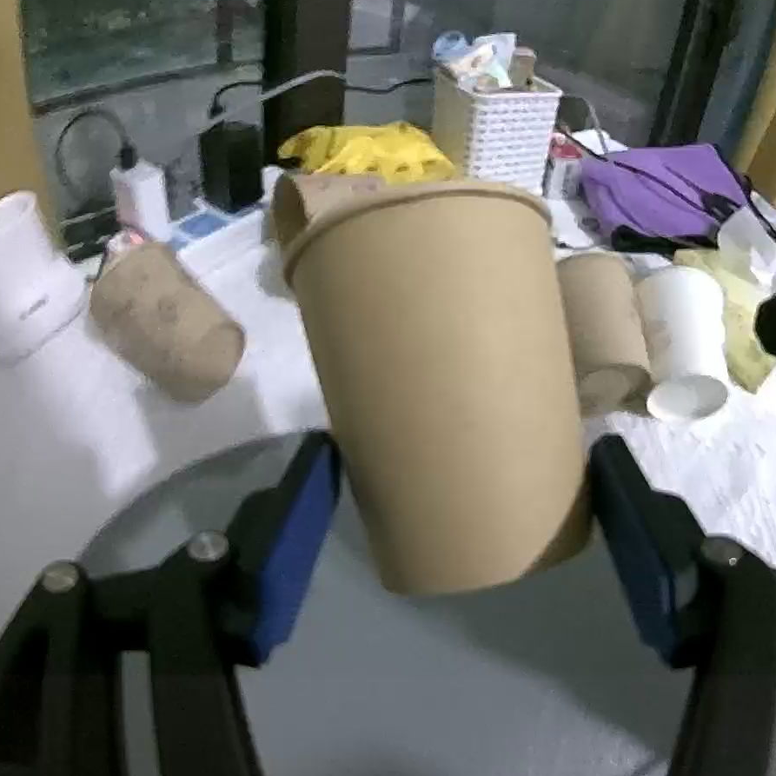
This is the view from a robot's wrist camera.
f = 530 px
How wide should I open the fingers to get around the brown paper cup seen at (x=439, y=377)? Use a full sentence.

The brown paper cup seen at (x=439, y=377) has a width of 0.055 metres.

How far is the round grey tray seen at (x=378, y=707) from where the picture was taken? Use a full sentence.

The distance between the lens and the round grey tray seen at (x=378, y=707) is 0.174 metres.

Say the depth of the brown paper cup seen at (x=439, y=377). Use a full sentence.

Looking through the camera, the brown paper cup seen at (x=439, y=377) is about 0.098 metres away.

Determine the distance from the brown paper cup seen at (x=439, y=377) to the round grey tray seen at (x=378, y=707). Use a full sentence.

The real-world distance between the brown paper cup seen at (x=439, y=377) and the round grey tray seen at (x=378, y=707) is approximately 0.171 metres.

